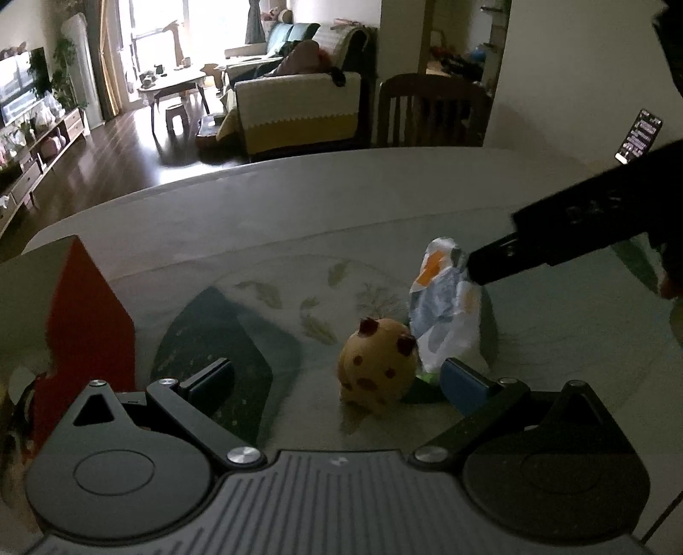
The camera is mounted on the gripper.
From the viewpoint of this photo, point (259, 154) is 1.71 meters away.
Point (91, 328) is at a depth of 0.17 meters.
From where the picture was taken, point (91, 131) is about 2.89 meters away.
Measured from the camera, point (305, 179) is 0.41 meters away.
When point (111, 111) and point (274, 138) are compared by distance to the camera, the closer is point (274, 138).
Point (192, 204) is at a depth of 0.37 meters.
